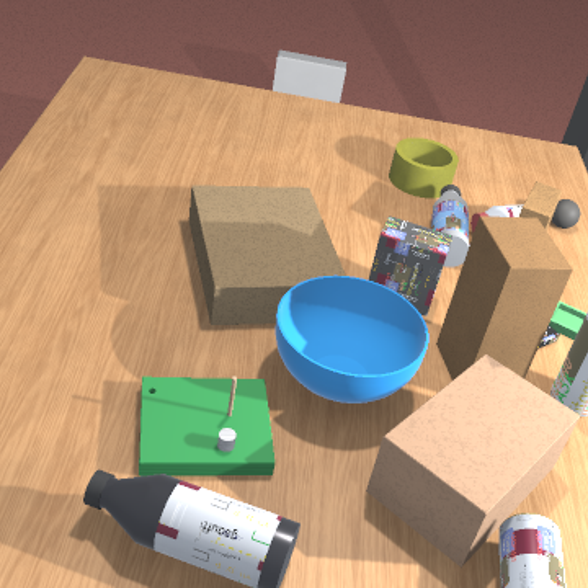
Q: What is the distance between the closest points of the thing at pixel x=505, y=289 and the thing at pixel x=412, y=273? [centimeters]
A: 4.8 cm
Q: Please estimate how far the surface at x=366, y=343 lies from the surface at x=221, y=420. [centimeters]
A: 20.5 cm
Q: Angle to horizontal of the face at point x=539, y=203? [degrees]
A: 1 degree
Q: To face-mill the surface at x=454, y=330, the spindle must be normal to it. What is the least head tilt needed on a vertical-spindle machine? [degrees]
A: 90 degrees
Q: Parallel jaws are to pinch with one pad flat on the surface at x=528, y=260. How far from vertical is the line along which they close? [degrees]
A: 2 degrees
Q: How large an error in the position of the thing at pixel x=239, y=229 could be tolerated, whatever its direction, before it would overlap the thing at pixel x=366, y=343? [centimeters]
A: 1.1 cm
